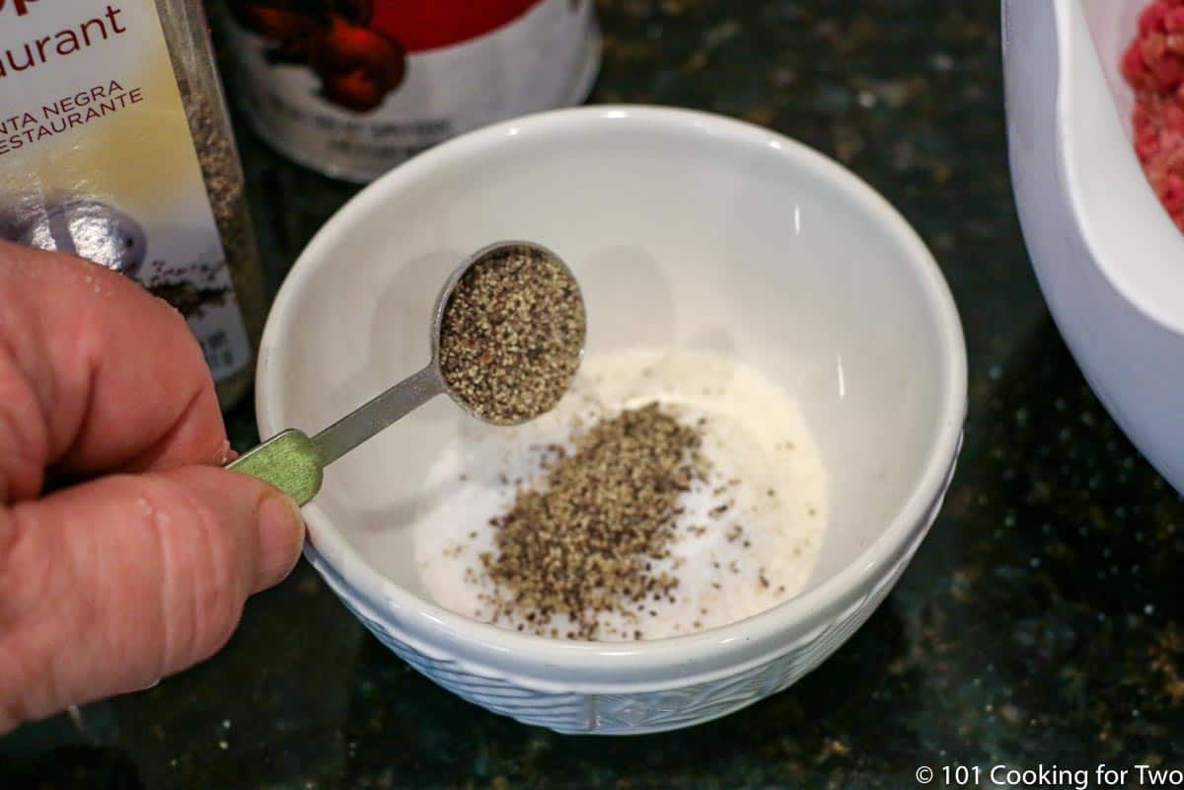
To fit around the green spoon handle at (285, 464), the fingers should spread 13 mm.
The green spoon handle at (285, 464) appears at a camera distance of 309 mm.
